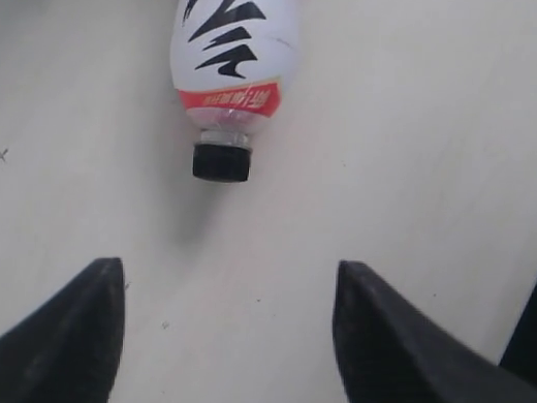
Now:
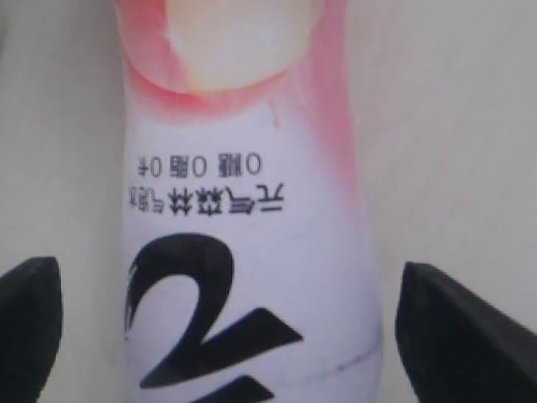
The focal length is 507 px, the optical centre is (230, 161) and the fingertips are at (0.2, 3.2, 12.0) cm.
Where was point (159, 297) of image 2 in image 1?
out of view
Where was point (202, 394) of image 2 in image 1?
[221, 34]
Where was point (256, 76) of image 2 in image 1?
out of view
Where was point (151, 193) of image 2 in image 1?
out of view
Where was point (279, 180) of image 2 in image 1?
out of view
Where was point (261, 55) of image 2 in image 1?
out of view
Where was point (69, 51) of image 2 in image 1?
out of view
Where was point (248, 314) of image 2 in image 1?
[245, 3]
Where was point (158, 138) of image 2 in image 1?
out of view
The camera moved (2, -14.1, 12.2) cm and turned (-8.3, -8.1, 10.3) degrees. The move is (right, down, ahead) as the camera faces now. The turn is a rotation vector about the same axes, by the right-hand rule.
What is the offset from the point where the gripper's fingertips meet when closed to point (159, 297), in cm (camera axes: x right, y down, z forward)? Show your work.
In image 1: out of view, so can't triangulate
Estimated depth ~ 10.8 cm
Right of the camera = (x - centre x) * depth / focal length = (159 - 230) * 10.8 / 507 = -1.5 cm
Down from the camera = (y - centre y) * depth / focal length = (297 - 161) * 10.8 / 507 = 2.9 cm
Offset = (right, down, depth) - fingertips = (-1.5, 2.9, 10.8) - (0.2, 3.2, 12.0) = (-1.7, -0.3, -1.2) cm
Between the fingers? yes
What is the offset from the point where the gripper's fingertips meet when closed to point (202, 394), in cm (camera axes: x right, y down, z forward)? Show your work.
In image 1: (221, 34)
Lens distortion: small
Without the rotation = (221, 34) rotated by (8.3, 8.1, -10.3) degrees = (263, -51)
Disparity in y = -51 - 394 = -445 px
Pixels from centre = -51 - 161 = -212 px
Depth = (focal length * move down - pixels from centre * move ahead) / disparity = (507 * (-14.1) - (-212) * 12.2) / (-445) = (-7148.7 - (-2586.4)) / (-445) = -4562.3 / (-445) = 10.3 cm
Right of the camera = (x - centre x) * depth / focal length = (202 - 230) * 10.3 / 507 = -0.6 cm
Down from the camera = (y - centre y) * depth / focal length = (394 - 161) * 10.3 / 507 = 4.7 cm
Offset = (right, down, depth) - fingertips = (-0.6, 4.7, 10.3) - (0.2, 3.2, 12.0) = (-0.8, 1.5, -1.7) cm
Between the fingers? yes
